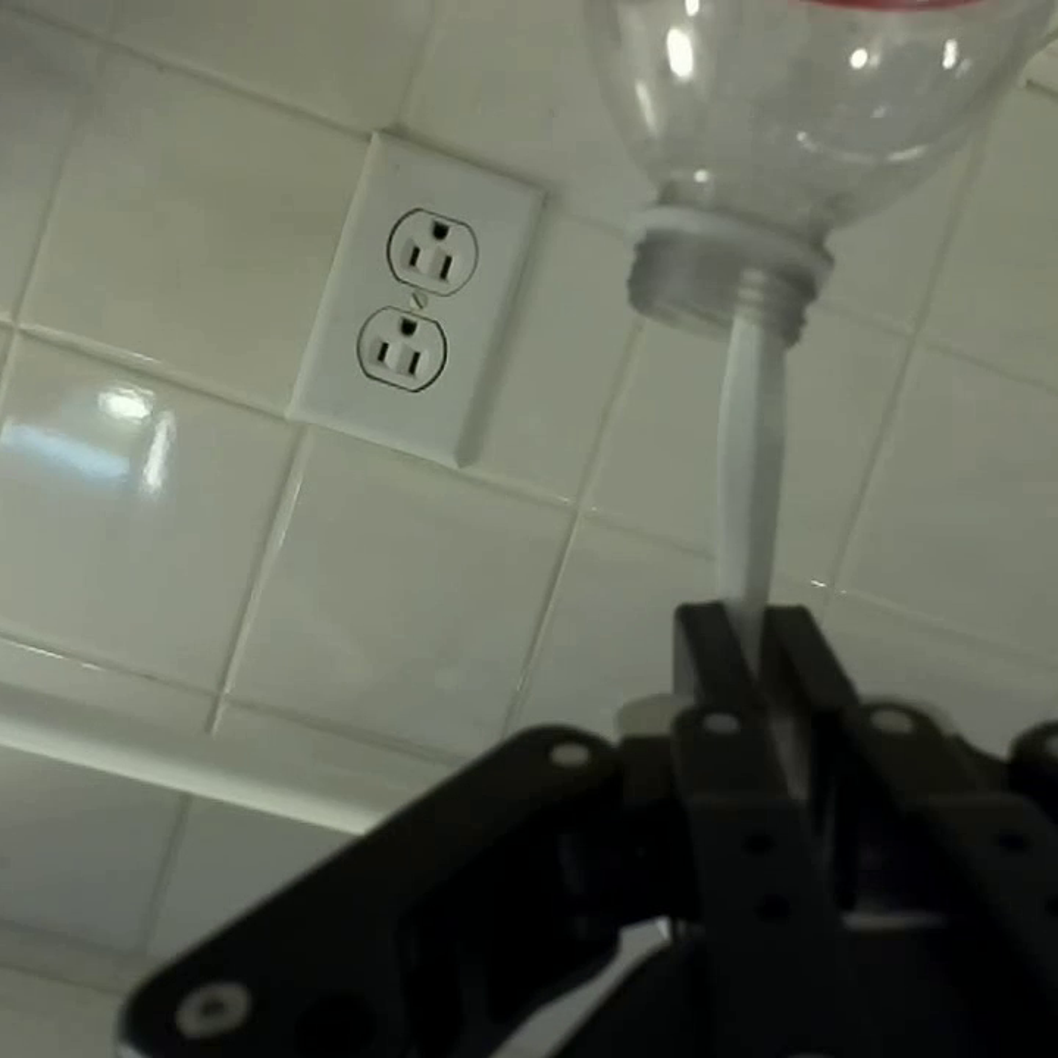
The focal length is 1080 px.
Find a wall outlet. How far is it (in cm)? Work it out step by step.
Position in the image: (438, 225)
Edges: (376, 443), (461, 161)
Apparent span = √((461 - 376)² + (443 - 161)²) = 295 px
Real span ≈ 11.2 cm
Depth = focal length × real span / apparent span = 1080 × 11.2 / 295 = 41.0 cm
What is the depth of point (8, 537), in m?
0.406
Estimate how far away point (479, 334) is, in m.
0.417
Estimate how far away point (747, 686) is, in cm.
13.7
